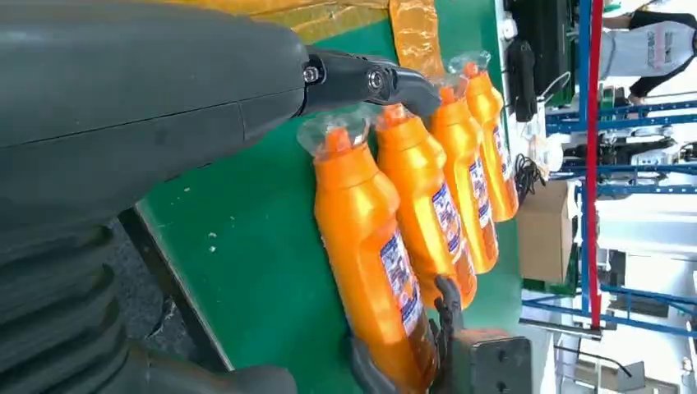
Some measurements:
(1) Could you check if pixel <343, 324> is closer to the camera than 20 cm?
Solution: Nope.
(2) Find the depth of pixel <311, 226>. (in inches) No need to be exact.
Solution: I'd say 12 in.
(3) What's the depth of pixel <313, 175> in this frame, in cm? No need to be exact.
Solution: Roughly 32 cm.
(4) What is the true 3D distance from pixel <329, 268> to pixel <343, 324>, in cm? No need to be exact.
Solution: That's roughly 6 cm.
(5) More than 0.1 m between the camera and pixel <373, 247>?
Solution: Yep.
